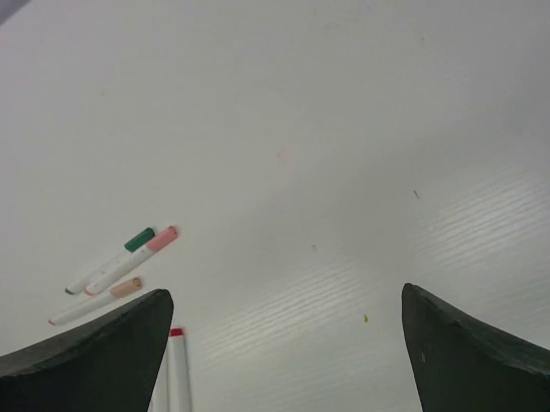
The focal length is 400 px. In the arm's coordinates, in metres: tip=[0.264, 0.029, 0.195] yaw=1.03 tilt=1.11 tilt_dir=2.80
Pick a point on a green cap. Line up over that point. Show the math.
Green cap: at (146, 236)
Spot straight below the gripper: (379, 308)
Gap right in the image ≈ -0.220 m
Gap up in the image ≈ 0.075 m
Image right, in the arm's axes = (cos(yaw), sin(yaw)) = (cos(1.03), sin(1.03)) = (0.515, 0.857)
Image up, in the arm's axes = (-sin(yaw), cos(yaw)) = (-0.857, 0.515)
Move = gap right × image right + gap up × image up = -0.220 × (0.515, 0.857) + 0.075 × (-0.857, 0.515) = (-0.178, -0.150) m
Goal = tip + move = (0.264, 0.029) + (-0.178, -0.150) = (0.086, -0.121) m
Length of the move = √((-0.178)² + (-0.150)²) = 0.233 m
Lined up to begin with (within 0.02 m)? 0.233 ≥ 0.02, so no
